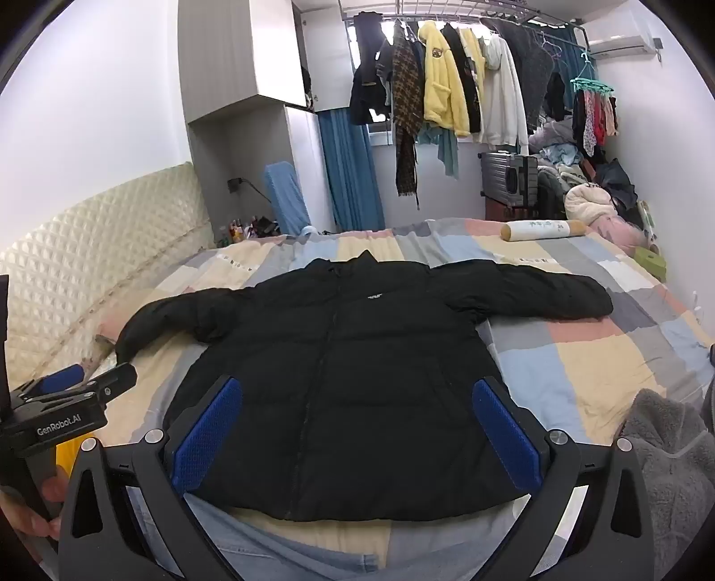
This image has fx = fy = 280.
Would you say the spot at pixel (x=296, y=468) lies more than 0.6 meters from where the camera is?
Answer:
no
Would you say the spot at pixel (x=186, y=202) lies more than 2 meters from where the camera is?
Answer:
no
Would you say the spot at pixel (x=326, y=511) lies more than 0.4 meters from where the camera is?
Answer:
no
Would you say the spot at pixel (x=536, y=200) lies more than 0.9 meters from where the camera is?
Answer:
yes
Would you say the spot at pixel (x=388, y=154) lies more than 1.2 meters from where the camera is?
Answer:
yes
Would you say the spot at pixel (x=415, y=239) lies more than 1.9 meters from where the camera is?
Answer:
no
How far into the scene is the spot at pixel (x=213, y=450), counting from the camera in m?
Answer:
The depth is 0.080 meters.
